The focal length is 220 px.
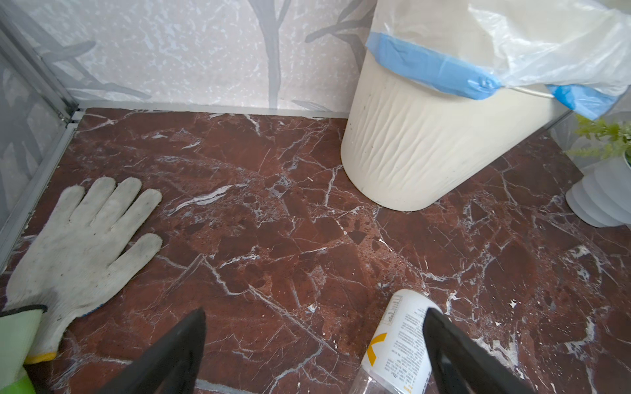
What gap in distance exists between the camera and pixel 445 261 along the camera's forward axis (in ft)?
1.23

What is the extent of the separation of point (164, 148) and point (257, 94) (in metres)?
0.21

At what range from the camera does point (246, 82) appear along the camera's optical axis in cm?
45.3

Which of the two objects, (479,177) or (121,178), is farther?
(479,177)

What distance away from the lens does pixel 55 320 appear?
24.3cm

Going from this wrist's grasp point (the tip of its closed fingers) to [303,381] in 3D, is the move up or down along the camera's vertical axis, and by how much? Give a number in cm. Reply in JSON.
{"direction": "down", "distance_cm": 15.6}

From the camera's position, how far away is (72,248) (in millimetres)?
283

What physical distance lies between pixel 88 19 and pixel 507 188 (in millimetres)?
815

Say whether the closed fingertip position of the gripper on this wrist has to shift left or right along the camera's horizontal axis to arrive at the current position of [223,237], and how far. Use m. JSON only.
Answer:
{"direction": "left", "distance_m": 0.135}

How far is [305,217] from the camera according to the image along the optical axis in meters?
0.37

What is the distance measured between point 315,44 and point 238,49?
0.14 metres

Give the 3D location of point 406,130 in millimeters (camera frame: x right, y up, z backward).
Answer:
(113, 75, -272)

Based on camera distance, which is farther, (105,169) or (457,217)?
(457,217)

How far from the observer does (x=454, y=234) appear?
0.40 meters

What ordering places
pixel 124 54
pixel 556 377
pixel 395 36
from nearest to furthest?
pixel 395 36
pixel 556 377
pixel 124 54

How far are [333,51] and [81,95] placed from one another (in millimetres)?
485

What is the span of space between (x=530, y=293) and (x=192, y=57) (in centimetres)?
70.2

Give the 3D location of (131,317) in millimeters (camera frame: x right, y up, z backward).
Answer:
(-219, -137, -265)

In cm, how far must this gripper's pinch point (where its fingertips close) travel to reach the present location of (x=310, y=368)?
23.0

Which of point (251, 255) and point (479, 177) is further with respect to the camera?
point (479, 177)

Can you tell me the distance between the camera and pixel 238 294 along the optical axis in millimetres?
297

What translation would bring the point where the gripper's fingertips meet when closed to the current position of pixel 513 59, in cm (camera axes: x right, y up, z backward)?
(15.2, 14.7, -7.3)

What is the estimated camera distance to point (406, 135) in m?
0.28

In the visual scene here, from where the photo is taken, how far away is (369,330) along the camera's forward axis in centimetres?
30.3

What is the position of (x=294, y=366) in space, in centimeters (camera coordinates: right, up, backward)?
(-2.4, -19.5, -26.9)

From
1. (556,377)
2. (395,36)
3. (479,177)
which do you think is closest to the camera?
(395,36)

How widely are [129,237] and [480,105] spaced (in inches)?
17.47
